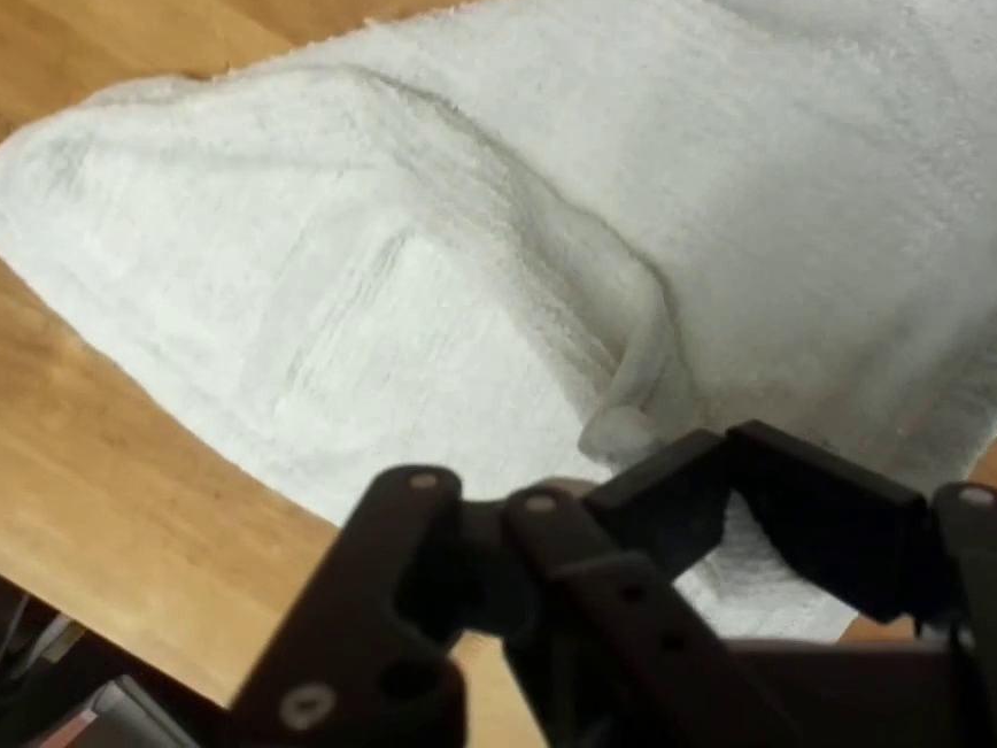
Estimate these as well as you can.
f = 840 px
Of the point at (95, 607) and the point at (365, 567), the point at (95, 607) is lower.
